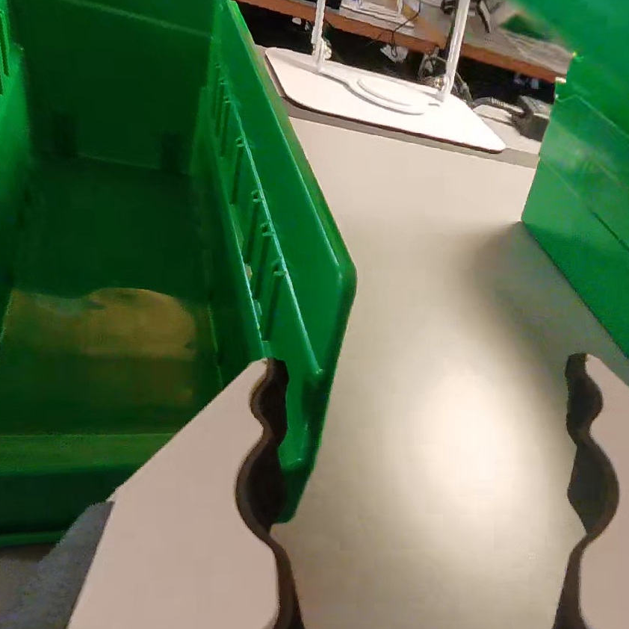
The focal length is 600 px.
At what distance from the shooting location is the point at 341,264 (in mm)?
148

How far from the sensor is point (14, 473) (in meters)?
0.147

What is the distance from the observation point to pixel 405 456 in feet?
0.789

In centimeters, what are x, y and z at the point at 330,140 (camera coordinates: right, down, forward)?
(2.1, -13.1, 52.5)

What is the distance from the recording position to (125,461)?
6.07 inches

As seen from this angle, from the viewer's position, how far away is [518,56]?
1882 mm

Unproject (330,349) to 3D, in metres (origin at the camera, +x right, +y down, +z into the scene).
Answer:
(0.005, 0.010, 0.148)

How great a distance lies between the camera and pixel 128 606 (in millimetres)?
75

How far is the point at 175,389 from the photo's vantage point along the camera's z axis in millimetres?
249

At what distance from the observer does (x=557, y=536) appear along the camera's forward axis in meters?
0.217

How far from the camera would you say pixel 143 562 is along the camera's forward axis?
81 millimetres
